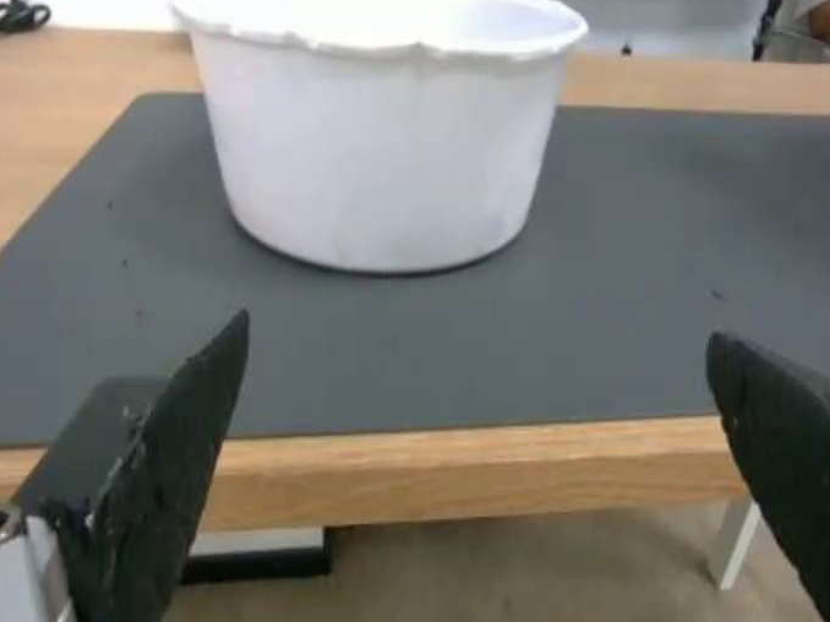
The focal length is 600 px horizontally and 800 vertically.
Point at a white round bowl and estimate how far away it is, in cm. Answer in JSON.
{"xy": [382, 104], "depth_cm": 28.3}
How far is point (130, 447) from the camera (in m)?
0.09
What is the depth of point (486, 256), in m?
0.36
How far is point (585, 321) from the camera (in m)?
0.31
